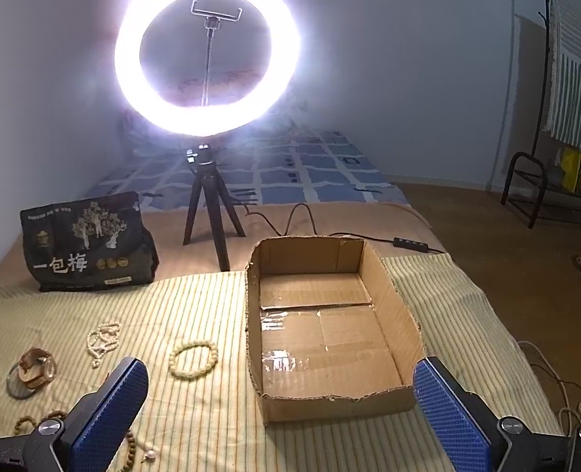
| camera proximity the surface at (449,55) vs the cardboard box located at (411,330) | The cardboard box located at (411,330). |
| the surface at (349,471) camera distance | 224 millimeters. |
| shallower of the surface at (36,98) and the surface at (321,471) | The surface at (321,471). |
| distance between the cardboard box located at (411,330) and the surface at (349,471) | 162 millimeters. |
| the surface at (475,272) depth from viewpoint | 1072 millimeters. |
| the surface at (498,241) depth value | 1284 millimeters. |
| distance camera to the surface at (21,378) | 254 millimeters. |
